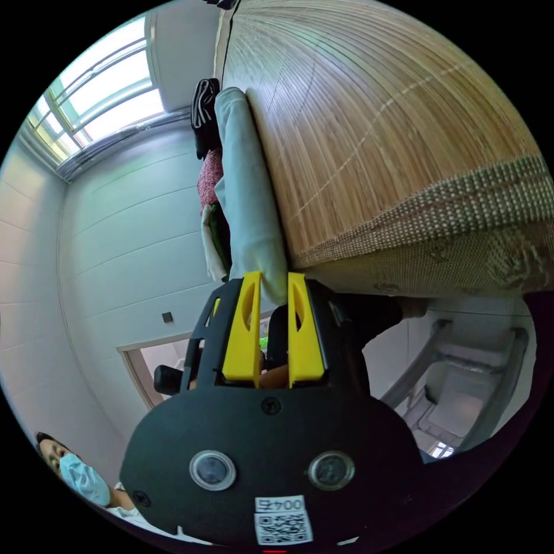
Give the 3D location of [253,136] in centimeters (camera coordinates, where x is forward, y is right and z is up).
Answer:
(16.4, -3.0, 17.9)

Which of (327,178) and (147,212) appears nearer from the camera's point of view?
(327,178)

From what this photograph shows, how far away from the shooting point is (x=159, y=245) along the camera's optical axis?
4.528ft

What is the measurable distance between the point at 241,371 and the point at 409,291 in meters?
0.113

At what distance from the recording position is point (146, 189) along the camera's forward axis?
52.79 inches

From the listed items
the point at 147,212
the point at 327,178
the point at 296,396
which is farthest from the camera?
the point at 147,212

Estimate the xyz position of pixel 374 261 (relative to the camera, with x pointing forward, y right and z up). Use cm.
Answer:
(7.9, 5.2, 0.8)

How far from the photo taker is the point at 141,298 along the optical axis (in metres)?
1.310

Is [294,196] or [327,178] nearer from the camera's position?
[327,178]

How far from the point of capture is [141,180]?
131.6 centimetres

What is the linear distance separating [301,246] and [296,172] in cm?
6.4

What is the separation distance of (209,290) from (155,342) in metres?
0.833

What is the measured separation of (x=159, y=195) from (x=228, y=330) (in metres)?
2.025

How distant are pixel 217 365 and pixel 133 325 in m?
1.960

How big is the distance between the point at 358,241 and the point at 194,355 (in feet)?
0.321

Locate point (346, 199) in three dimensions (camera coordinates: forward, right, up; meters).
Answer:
(0.077, 0.037, 0.041)

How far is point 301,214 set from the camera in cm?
13.0

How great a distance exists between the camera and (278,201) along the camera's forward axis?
0.560ft

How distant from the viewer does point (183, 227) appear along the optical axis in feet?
4.762

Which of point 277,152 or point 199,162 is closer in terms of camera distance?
point 277,152

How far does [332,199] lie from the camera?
0.089 meters

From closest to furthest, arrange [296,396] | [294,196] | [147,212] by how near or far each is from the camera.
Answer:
1. [296,396]
2. [294,196]
3. [147,212]

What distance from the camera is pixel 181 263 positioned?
1433 mm
